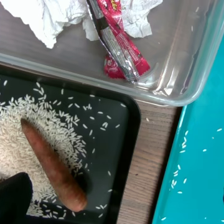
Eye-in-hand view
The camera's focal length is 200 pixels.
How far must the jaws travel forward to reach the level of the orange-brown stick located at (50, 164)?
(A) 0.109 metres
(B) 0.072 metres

(A)

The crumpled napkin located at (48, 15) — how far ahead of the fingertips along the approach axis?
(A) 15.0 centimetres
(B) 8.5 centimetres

(A)

